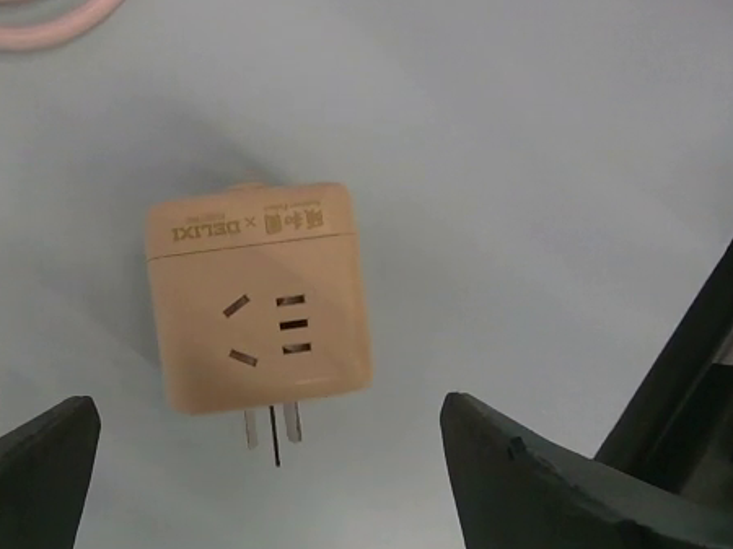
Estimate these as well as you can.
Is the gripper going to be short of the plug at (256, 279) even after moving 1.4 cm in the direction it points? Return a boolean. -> true
